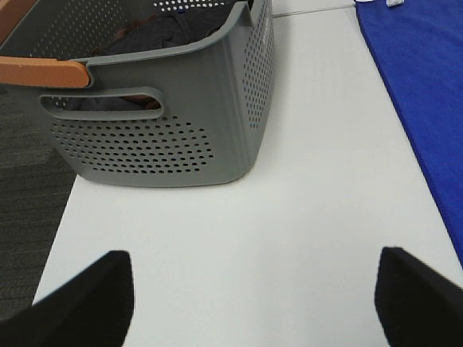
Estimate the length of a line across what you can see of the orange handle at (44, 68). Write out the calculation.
Actual size ≈ 2.4 cm
Opposite edges: (44, 86), (45, 58)
Size in pixels = √((45 − 44)² + (86 − 58)²) = 28 px
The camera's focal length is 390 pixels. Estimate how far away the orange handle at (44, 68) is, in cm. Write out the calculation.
Distance from the camera = focal length × actual size / size in pixels = 390 × 2.4 / 28 = 33.4 cm
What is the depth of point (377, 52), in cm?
58.6
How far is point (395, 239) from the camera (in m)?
0.396
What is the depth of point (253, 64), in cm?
42.4
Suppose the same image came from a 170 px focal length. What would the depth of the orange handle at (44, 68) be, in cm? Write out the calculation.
Distance from the camera = focal length × actual size / size in pixels = 170 × 2.4 / 28 = 14.6 cm
